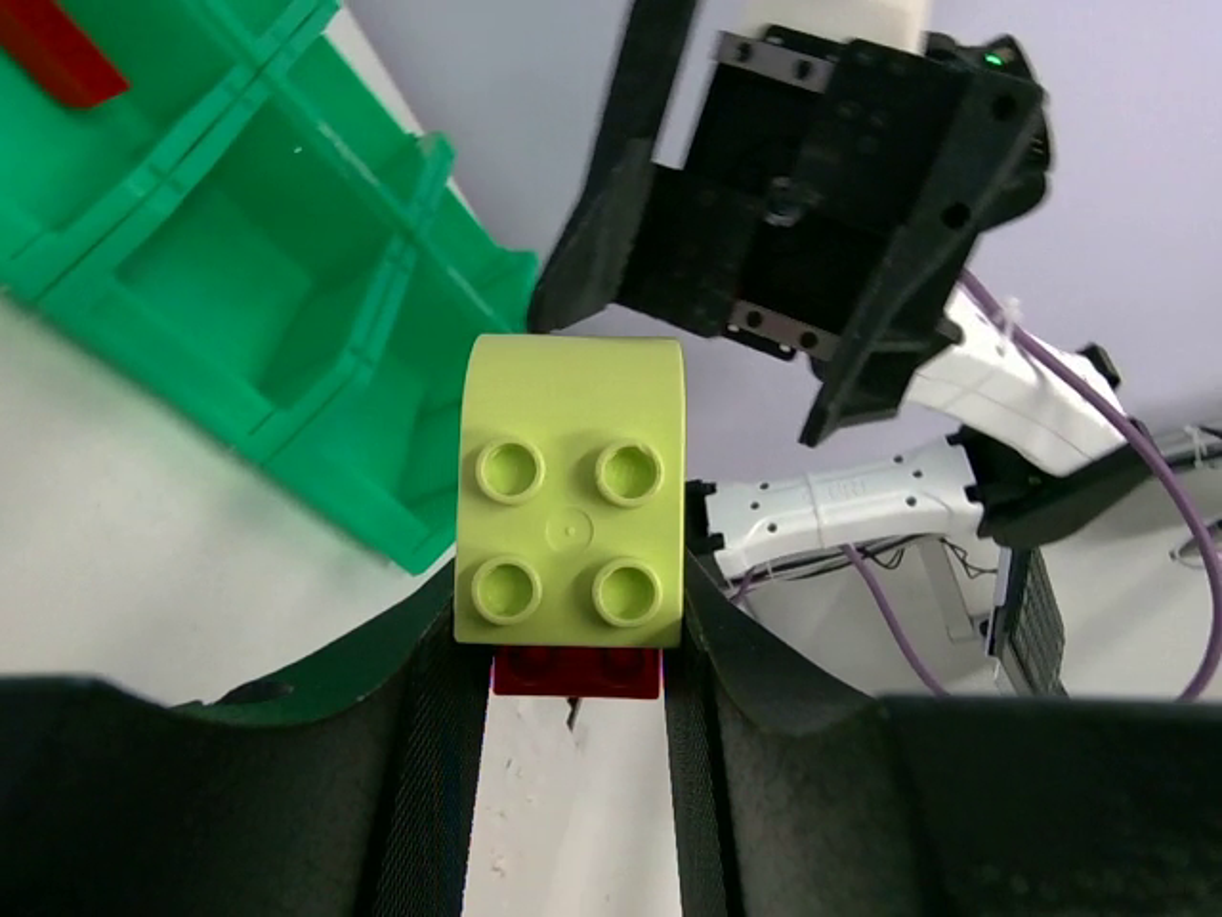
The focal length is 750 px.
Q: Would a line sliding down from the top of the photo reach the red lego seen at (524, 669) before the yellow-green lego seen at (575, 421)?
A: no
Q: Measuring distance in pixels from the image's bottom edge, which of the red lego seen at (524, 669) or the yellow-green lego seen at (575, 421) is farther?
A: the yellow-green lego
